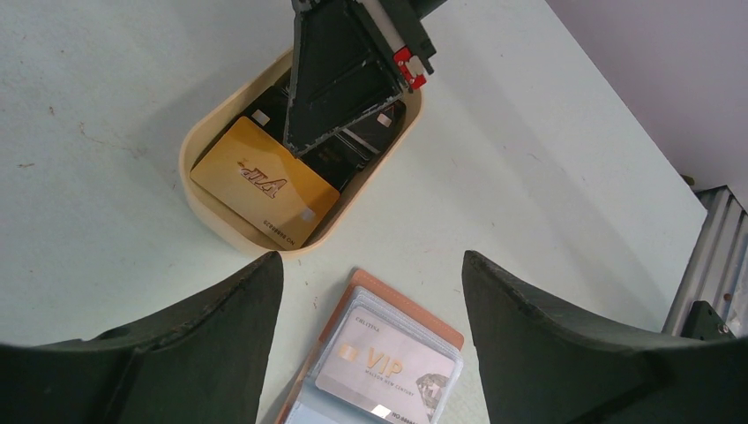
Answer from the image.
Hit the beige oval tray at <229, 225> from its left side, as seen in the image: would it move toward the picture's middle?
yes

Would panning the wrist camera slightly left bring the beige oval tray at <229, 225> nearer the image centre?
yes

